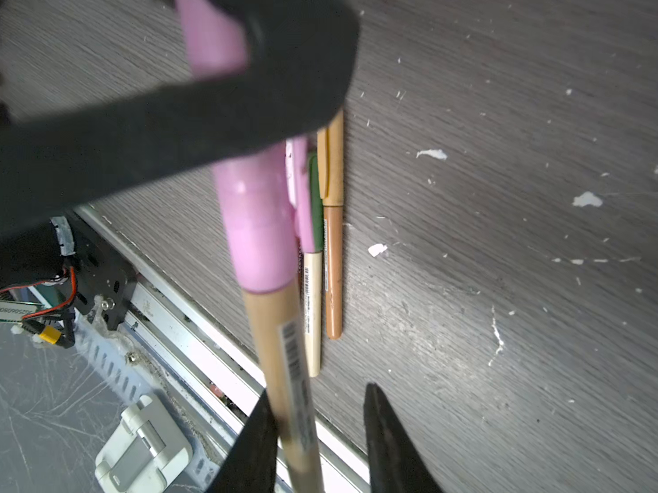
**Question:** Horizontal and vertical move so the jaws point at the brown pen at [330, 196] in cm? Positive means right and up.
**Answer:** 0.5, 2.4

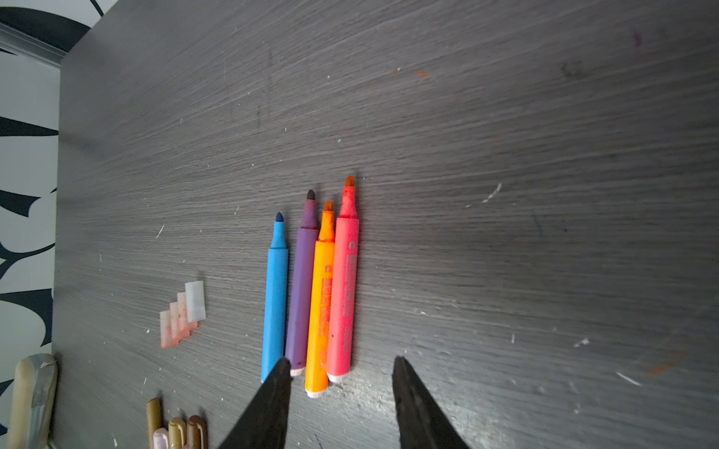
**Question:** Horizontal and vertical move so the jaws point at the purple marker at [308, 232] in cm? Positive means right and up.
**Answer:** -2.3, 0.6

